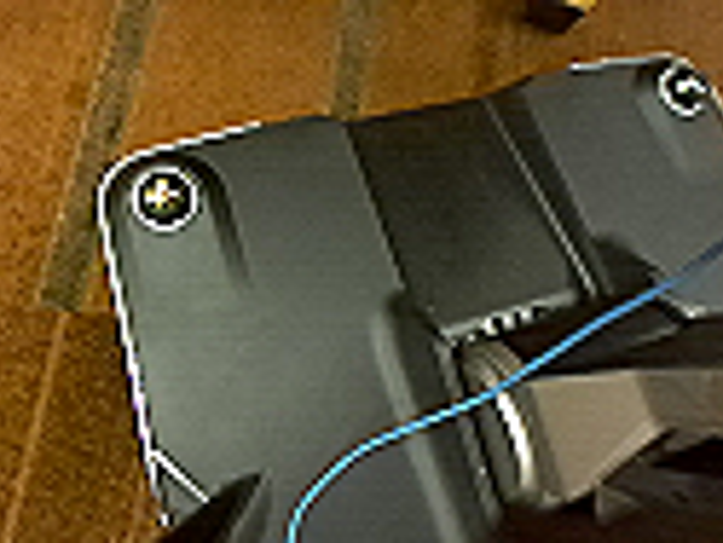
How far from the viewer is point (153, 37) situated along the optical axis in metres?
0.741

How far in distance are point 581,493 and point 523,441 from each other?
0.056 metres

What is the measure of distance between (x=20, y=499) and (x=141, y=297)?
39.0 cm

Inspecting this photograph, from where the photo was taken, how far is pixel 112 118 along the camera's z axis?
0.708 meters

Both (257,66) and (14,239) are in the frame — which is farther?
(257,66)

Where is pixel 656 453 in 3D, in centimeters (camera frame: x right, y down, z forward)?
(15.0, 9.3, 27.2)

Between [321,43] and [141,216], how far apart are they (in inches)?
19.77

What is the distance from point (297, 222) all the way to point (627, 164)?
1.098 feet

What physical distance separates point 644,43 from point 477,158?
0.645 meters

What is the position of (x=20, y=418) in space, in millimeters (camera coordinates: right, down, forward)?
(-410, 178, 619)

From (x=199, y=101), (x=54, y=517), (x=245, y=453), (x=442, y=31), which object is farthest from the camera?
(x=442, y=31)

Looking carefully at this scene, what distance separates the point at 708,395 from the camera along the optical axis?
236 mm

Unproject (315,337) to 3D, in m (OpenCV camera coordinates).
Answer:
(-0.037, 0.053, 0.417)

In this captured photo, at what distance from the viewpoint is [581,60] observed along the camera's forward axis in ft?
2.989

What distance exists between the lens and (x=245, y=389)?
0.398 meters

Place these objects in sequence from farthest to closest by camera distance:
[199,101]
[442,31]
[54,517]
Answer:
[442,31] → [199,101] → [54,517]

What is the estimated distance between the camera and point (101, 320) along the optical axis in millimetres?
654

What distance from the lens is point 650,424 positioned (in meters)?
0.267

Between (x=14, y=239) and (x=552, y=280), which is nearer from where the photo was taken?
(x=552, y=280)

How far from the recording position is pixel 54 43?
70.7cm

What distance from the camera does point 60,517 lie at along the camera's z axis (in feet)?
2.001

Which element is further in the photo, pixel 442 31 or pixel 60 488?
pixel 442 31

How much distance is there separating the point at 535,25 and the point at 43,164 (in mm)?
797
